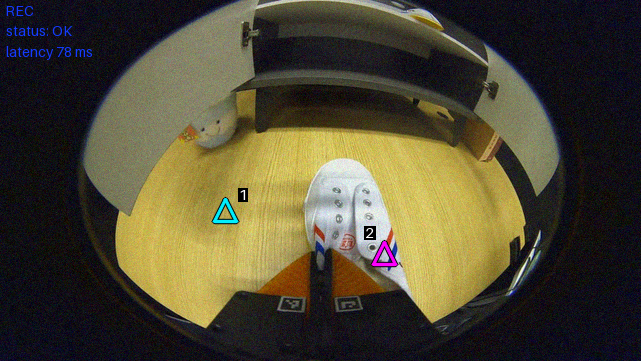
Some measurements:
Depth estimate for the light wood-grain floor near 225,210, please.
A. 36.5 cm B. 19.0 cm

B. 19.0 cm

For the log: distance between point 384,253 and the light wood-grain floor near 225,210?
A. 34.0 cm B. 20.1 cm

B. 20.1 cm

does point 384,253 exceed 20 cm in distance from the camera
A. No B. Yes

A. No

